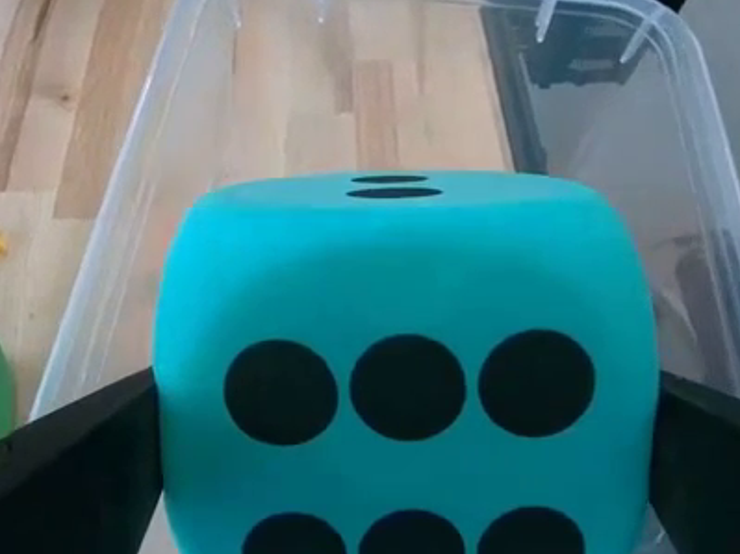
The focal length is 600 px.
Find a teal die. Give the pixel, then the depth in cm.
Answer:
(407,406), 8.7 cm

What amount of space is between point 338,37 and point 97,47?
0.782ft

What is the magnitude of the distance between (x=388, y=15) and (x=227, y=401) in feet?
0.64

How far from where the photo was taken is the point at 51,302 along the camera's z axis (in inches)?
12.20

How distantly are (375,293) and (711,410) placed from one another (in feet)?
0.16

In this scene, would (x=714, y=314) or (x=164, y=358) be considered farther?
(x=714, y=314)

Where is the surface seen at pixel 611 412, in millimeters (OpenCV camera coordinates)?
(35, 20, 89)

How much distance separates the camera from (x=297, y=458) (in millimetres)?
89

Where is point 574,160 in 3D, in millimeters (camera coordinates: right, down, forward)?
(97, -56, 292)

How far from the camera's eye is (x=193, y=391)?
87mm

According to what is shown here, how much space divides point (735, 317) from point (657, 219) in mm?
55

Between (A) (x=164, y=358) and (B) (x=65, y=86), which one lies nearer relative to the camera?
(A) (x=164, y=358)

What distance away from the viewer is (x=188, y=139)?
21.2 cm

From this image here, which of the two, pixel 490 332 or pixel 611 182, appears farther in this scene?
pixel 611 182

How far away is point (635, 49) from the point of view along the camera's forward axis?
0.758 ft

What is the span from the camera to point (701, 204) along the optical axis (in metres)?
0.19

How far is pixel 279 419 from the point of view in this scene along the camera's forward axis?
0.09 metres

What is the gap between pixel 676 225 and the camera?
0.655 feet
